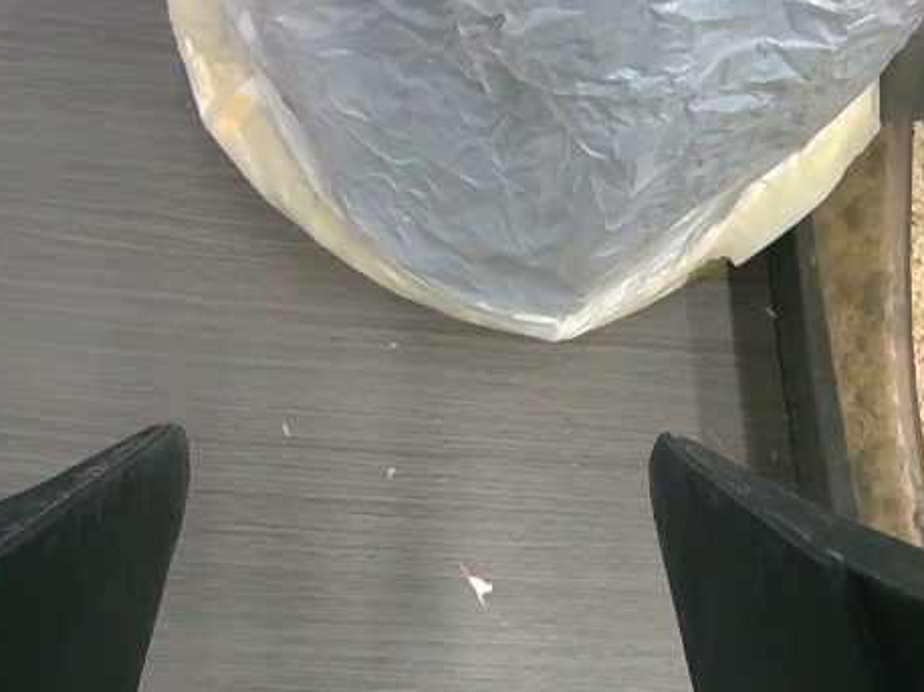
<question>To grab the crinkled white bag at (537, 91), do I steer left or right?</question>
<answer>Right</answer>
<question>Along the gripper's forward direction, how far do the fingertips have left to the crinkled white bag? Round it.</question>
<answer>Approx. 10 cm</answer>
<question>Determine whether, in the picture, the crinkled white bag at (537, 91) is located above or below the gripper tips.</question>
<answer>Above</answer>
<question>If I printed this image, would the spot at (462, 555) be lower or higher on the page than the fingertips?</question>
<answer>Lower</answer>
